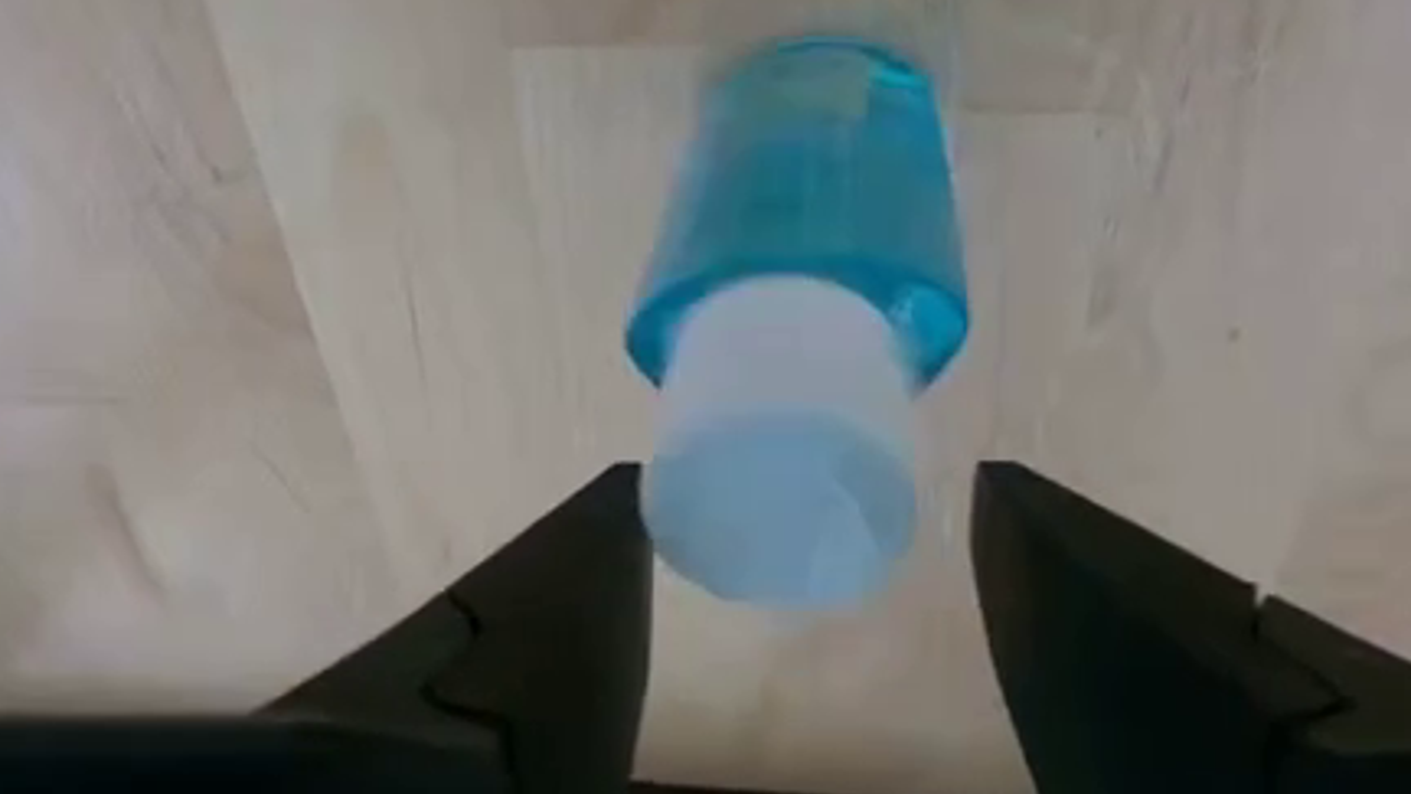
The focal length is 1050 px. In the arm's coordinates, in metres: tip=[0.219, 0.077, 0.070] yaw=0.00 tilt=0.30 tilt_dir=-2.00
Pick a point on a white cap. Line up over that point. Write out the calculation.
White cap: pixel (788, 367)
Where the gripper would land: (836, 168)
Gap right in the image ≈ -0.003 m
Gap up in the image ≈ 0.024 m, ignoring height (the point only appears below the landing spot because of the viewpoint)
Image right, in the arm's axes = (cos(yaw), sin(yaw)) = (cos(0.00), sin(0.00)) = (1.000, 0.000)
Image up, in the arm's axes = (-sin(yaw), cos(yaw)) = (0.000, 1.000)
Move = gap right × image right + gap up × image up = -0.003 × (1.000, 0.000) + 0.024 × (0.000, 1.000) = (-0.003, 0.024) m
Goal = tip + move = (0.219, 0.077) + (-0.003, 0.024) = (0.216, 0.101) m
Distance to move = √((-0.003)² + 0.024²) = 0.024 m
Lined up already (within 0.02 m)? 0.024 ≥ 0.02, so no
